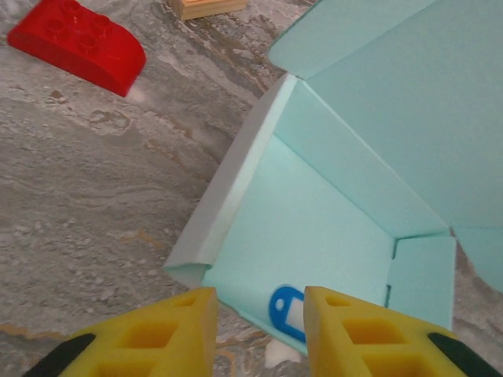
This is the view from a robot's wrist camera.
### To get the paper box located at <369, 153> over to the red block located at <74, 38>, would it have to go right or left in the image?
left

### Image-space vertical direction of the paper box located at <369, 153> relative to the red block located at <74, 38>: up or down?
down

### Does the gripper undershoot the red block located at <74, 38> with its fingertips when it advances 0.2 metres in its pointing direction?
nope

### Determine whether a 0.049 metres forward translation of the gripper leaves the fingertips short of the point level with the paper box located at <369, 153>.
yep

